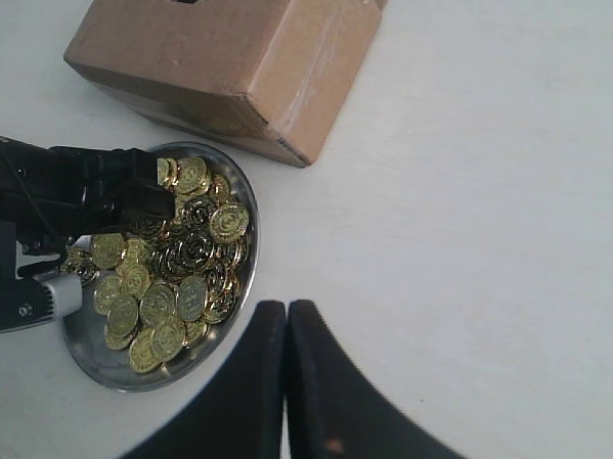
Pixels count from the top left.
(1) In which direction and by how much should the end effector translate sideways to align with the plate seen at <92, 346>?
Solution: 15.3 cm to the left.
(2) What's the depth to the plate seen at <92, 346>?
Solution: 41.3 cm.
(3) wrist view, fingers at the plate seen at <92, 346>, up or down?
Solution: Down.
